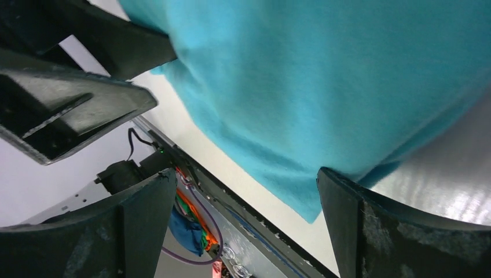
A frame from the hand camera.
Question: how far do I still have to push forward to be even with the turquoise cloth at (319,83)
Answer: 1.0cm.

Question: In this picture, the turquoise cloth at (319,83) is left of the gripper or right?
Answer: Right.

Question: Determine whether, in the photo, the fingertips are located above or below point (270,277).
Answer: Above.

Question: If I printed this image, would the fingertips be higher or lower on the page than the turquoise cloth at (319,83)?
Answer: Lower.

